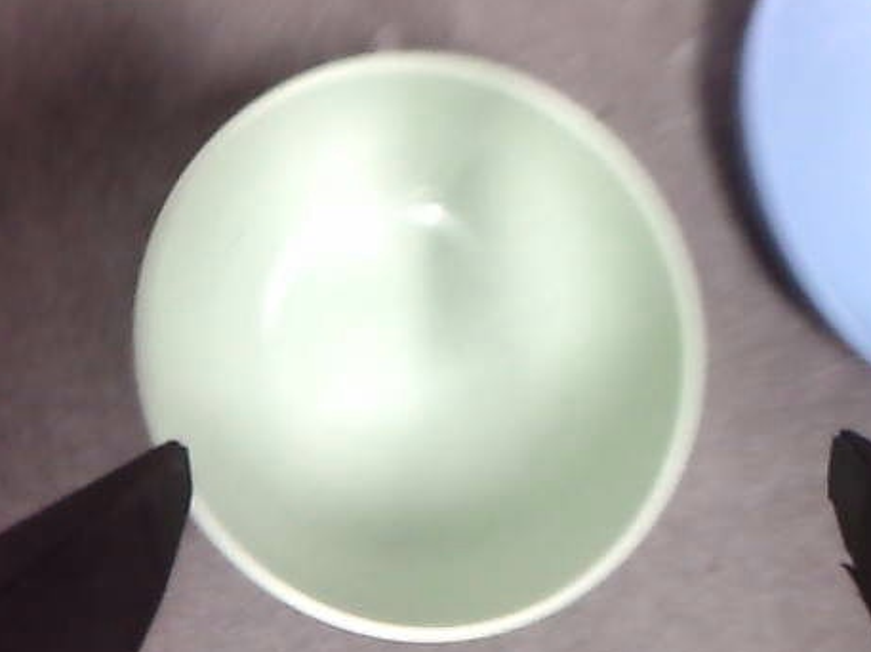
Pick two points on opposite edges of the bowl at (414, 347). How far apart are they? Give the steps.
Real span ≈ 13.8 cm
Edges: (419, 52), (419, 641)
Apparent span = 641 - 52 = 589 px
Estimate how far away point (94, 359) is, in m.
0.221
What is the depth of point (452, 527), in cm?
22.9
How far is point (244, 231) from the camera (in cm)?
21.5
